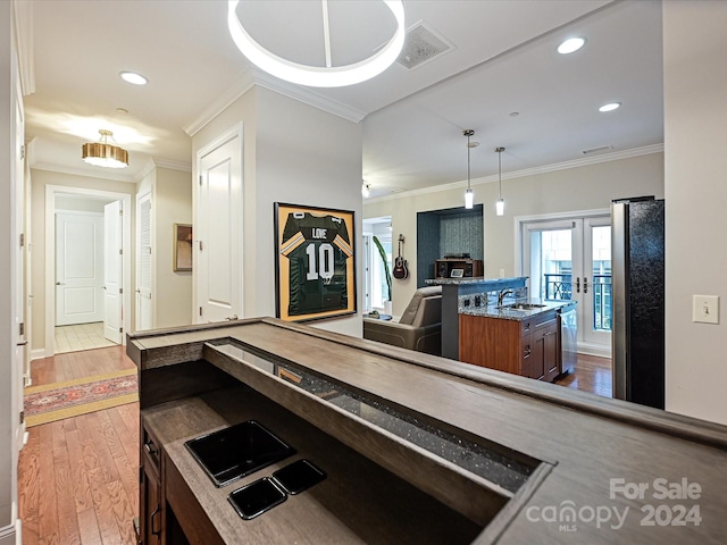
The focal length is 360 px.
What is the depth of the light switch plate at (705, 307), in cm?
155.5
